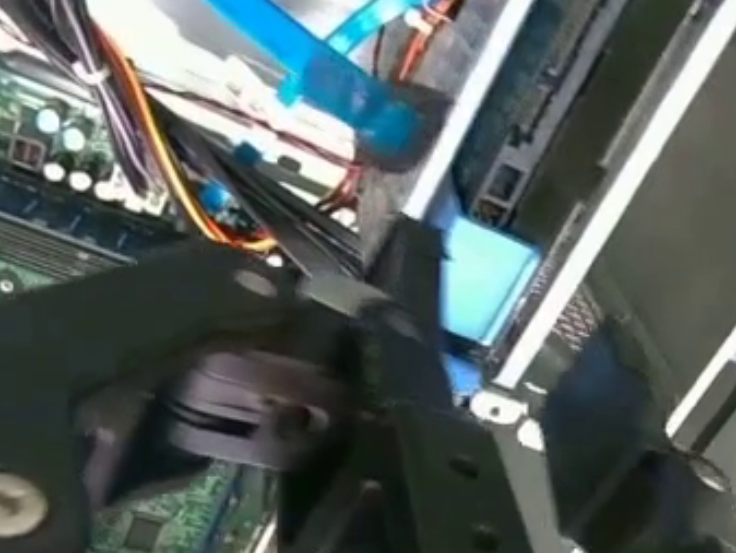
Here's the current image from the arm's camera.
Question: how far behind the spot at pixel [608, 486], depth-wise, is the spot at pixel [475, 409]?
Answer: The spot at pixel [475, 409] is farther by 91 millimetres.

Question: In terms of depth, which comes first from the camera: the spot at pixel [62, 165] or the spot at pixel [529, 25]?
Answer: The spot at pixel [529, 25] is nearer.

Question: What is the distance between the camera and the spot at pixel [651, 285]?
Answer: Looks like 282 millimetres.

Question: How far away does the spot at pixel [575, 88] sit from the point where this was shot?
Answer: The camera is 183 millimetres from the spot at pixel [575, 88].

